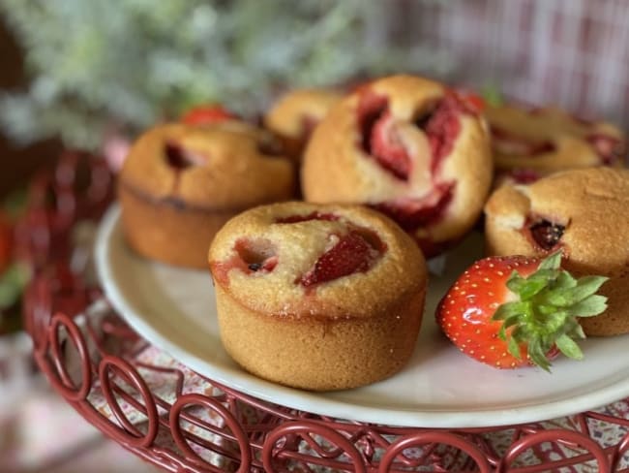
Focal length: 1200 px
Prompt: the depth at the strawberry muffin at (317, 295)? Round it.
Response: 0.38 m

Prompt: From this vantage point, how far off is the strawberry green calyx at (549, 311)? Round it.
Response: 0.37 m

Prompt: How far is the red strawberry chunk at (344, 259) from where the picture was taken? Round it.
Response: 0.39 m

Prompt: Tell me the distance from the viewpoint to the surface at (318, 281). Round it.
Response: 0.38 m

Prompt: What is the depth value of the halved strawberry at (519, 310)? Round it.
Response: 0.37 m

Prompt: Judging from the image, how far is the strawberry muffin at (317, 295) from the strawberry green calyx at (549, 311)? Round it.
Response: 0.07 m

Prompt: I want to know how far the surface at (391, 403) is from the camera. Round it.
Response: 0.38 m

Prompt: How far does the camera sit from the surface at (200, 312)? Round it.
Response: 0.44 m

